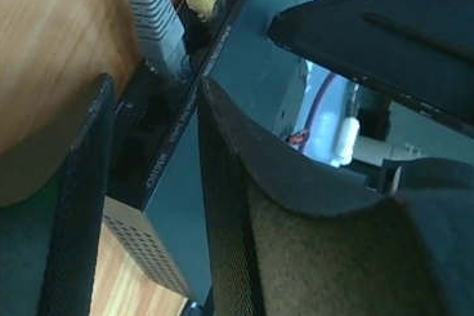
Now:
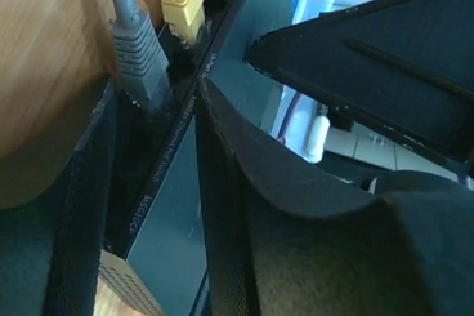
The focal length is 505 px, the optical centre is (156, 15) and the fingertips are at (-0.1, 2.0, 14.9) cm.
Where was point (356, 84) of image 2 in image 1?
[374, 56]
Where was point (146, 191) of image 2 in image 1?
[163, 150]
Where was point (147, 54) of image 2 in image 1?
[163, 20]
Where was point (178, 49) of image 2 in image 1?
[195, 22]
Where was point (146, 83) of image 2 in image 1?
[162, 47]
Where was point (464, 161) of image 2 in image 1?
out of view
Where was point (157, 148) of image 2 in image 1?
[174, 112]
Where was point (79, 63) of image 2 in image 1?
[95, 37]
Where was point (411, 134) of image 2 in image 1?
[428, 102]
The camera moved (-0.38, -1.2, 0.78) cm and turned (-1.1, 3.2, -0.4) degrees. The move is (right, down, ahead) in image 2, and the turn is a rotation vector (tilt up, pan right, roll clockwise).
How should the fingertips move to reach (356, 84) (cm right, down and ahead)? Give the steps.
In image 1: (374, 56)
Lens distortion: small
Without the rotation = (374, 56) rotated by (1.1, -3.2, 0.4) degrees = (341, 47)
Parallax in y = 47 - 84 = -37 px
Pixels from centre = 47 - 15 = 32 px
Depth = (focal length * move down - pixels from centre * move ahead) / parallax = (505 * (-1.2) - 32 * 0.78) / (-37) = (-606 - 24.96) / (-37) = -630.96 / (-37) = 17.1 cm
Right of the camera = (x - centre x) * depth / focal length = (356 - 156) * 17.1 / 505 = 6.8 cm
Down from the camera = (y - centre y) * depth / focal length = (84 - 15) * 17.1 / 505 = 2.3 cm
Offset = (right, down, depth) - fingertips = (6.8, 2.3, 17.1) - (-0.1, 2.0, 14.9) = (6.9, 0.3, 2.2) cm
Is that point where the fingertips would close? no
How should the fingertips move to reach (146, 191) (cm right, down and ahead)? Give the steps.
In image 1: (163, 150)
Lens distortion: small
Without the rotation = (163, 150) rotated by (1.1, -3.2, 0.4) degrees = (134, 140)
Parallax in y = 140 - 191 = -51 px
Pixels from centre = 140 - 15 = 125 px
Depth = (focal length * move down - pixels from centre * move ahead) / parallax = (505 * (-1.2) - 125 * 0.78) / (-51) = (-606 - 97.5) / (-51) = -703.5 / (-51) = 13.8 cm
Right of the camera = (x - centre x) * depth / focal length = (146 - 156) * 13.8 / 505 = -0.3 cm
Down from the camera = (y - centre y) * depth / focal length = (191 - 15) * 13.8 / 505 = 4.8 cm
Offset = (right, down, depth) - fingertips = (-0.3, 4.8, 13.8) - (-0.1, 2.0, 14.9) = (-0.2, 2.8, -1.1) cm
Is that point where the fingertips would close? maybe
